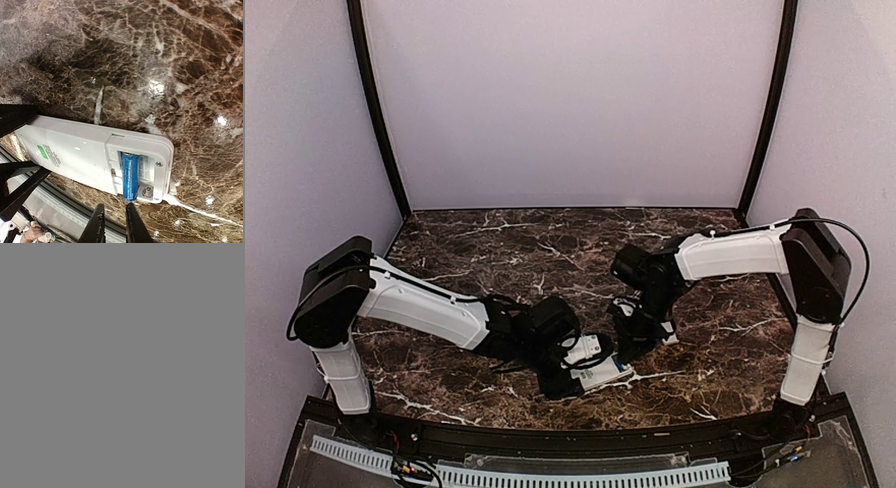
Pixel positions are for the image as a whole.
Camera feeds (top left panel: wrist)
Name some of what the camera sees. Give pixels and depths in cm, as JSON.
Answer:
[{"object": "blue battery", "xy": [129, 176], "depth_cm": 10.2}]

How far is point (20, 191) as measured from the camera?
134 millimetres

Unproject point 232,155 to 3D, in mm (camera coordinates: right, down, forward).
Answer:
(62, 19, 82)

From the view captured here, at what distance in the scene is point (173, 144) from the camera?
0.312 feet

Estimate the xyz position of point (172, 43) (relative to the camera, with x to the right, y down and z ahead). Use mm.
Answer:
(21, -32, 65)

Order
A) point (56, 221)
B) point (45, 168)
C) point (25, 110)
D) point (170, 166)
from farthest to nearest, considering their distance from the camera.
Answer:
point (56, 221) > point (45, 168) > point (25, 110) > point (170, 166)

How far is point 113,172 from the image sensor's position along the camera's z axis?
0.357 feet

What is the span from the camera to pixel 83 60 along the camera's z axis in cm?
8.8

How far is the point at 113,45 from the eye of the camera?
77 mm

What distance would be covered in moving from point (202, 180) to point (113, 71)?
0.088 m

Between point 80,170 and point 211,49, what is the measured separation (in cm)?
11.1

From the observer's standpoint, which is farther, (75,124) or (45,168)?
(45,168)

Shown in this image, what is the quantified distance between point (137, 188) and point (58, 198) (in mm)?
201

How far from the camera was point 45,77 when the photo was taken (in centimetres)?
10.7

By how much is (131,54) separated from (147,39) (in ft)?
0.034

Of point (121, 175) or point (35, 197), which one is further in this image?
point (35, 197)

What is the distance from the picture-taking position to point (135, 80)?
83 mm

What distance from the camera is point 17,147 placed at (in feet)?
0.681
